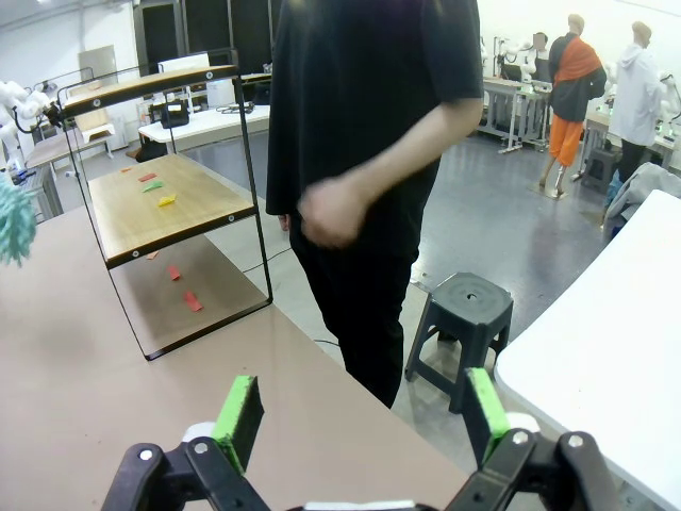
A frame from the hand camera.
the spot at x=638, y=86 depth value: 1872 mm
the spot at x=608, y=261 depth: 641 mm
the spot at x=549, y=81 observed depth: 3834 mm
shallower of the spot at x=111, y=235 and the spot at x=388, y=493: The spot at x=388, y=493
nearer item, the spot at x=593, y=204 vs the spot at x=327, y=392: The spot at x=327, y=392
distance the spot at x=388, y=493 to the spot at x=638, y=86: 2959 mm
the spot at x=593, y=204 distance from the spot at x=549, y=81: 1932 mm
